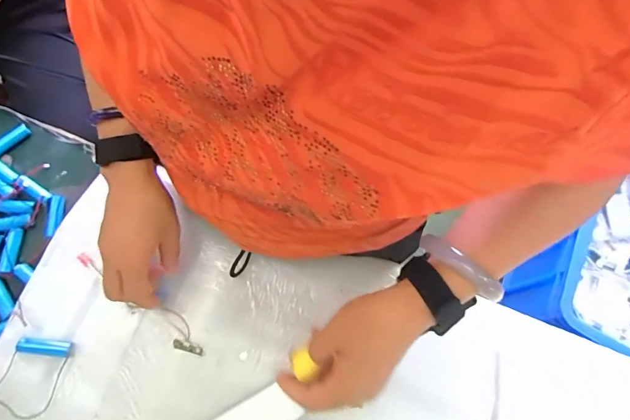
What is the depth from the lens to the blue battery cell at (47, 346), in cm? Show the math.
Opposite edges: (16, 343), (71, 351)
True span across the line of sight ≈ 5.6 cm
Span in the image = √((71 − 16)² + (351 − 343)²) = 56 px
Focal length ≈ 400 px
Depth = focal length × true span ÷ span in the image = 400 × 5.6 ÷ 56 = 40.0 cm
